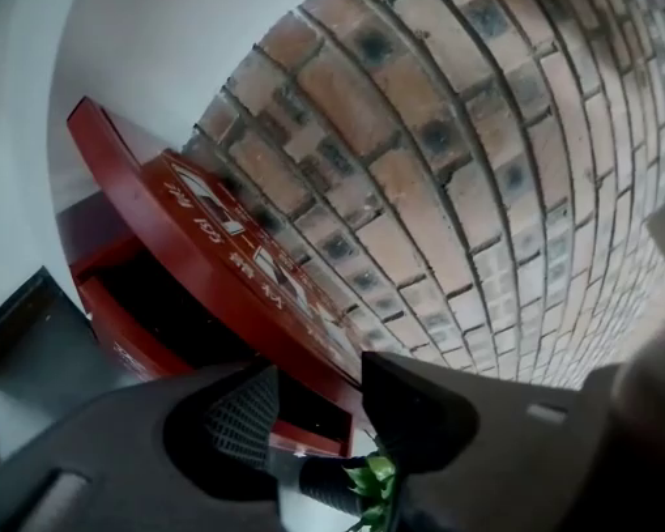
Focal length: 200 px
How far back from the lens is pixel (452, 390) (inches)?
1.9 in.
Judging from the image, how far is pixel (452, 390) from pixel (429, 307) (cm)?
30.4 cm.
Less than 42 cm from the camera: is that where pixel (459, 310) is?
Yes.
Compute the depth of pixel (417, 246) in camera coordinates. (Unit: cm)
25.3 cm.
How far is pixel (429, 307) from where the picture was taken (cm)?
32.0 cm.
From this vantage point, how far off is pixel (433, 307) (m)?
0.319 m.
